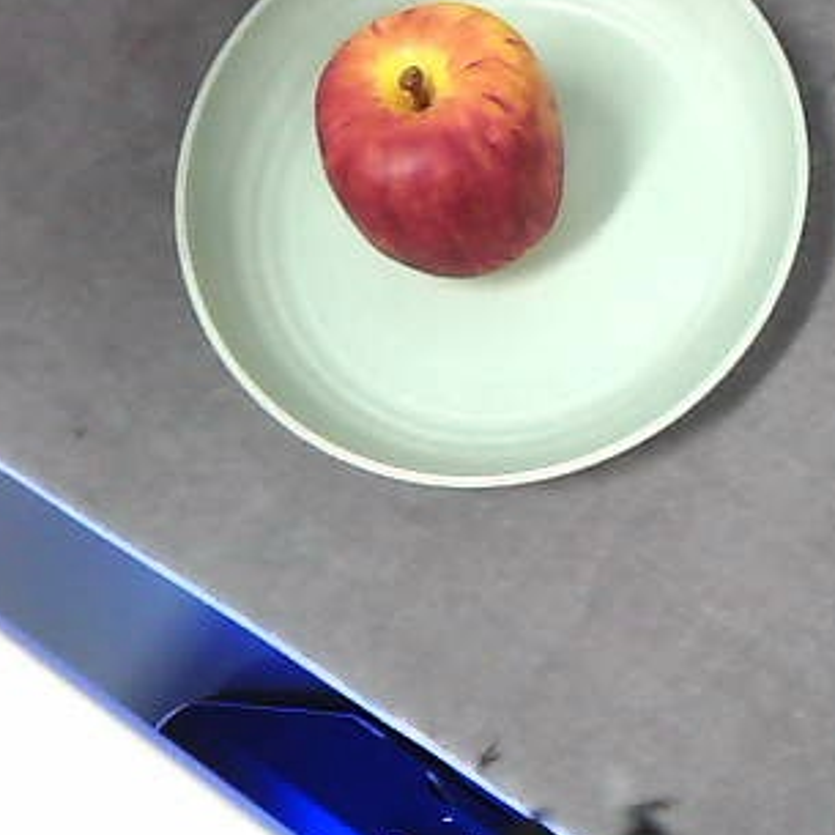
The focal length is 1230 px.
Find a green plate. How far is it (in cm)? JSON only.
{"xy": [524, 373], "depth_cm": 39.4}
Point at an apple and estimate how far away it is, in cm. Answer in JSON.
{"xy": [439, 127], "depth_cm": 33.9}
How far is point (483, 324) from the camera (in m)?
0.398
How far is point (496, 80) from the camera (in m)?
0.341
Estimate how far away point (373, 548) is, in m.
0.393
